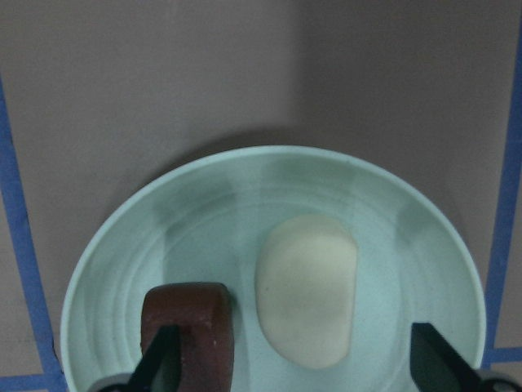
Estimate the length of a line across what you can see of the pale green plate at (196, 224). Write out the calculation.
Physical size ≈ 17.6 cm
Edge pixels: (76, 269), (475, 269)
Size in the image = 475 - 76 = 399 px
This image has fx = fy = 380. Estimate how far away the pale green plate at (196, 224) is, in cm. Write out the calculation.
Distance = focal length × physical size / size in the image = 380 × 17.6 / 399 = 16.8 cm
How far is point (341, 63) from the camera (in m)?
0.171
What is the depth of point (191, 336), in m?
0.151
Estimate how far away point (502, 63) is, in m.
0.174
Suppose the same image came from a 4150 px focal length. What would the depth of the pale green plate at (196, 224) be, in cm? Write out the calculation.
Distance = focal length × physical size / size in the image = 4150 × 17.6 / 399 = 183.1 cm
